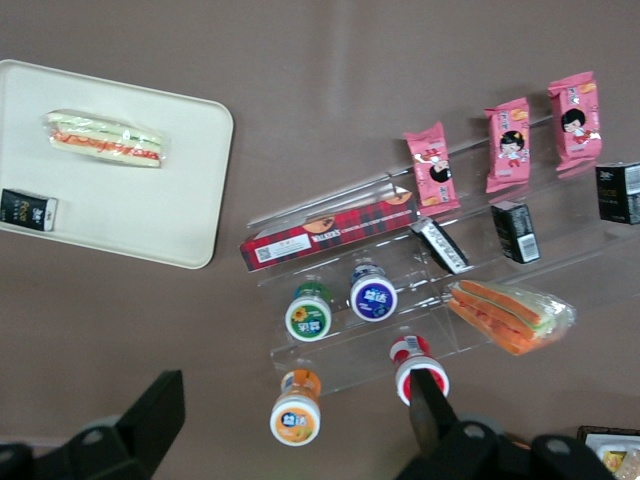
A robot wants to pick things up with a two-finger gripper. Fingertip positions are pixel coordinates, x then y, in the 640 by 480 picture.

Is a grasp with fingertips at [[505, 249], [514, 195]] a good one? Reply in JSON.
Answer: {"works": false, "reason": "finger_hits_object"}

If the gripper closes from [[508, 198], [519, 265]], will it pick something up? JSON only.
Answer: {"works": false, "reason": "blocked"}

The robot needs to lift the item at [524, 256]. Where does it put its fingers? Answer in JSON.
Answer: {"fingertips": [[489, 234], [532, 216]]}

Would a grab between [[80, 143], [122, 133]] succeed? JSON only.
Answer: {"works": false, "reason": "finger_hits_object"}

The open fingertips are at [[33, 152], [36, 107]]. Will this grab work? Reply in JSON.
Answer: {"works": false, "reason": "misses"}

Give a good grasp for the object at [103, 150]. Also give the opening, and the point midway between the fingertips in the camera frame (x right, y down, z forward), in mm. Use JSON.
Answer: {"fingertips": [[94, 162], [101, 113]], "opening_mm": 73, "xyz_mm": [-334, -152, 565]}

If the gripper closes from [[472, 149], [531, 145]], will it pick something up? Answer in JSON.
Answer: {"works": true}

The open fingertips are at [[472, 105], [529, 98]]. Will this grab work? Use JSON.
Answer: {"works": false, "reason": "slips"}

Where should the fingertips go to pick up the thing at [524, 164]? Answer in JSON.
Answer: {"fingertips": [[474, 151], [529, 144]]}

